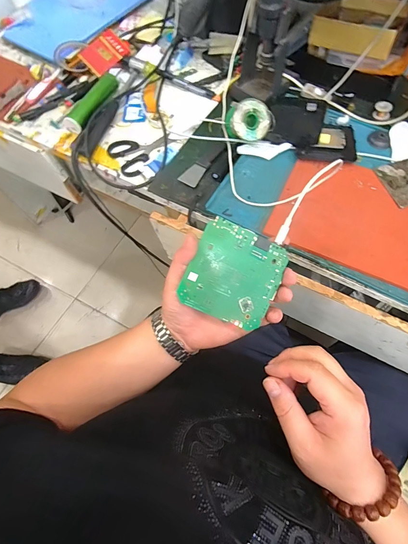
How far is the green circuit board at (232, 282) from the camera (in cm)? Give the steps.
Edge pixels: (253, 231), (214, 317)
Actual span ~ 10.2 cm
Apparent span = sqrt((253 - 214)**2 + (317 - 231)**2) = 94 px
Focal length ~ 300 px
Distance = focal length * actual span / apparent span = 300 * 10.2 / 94 = 32.6 cm
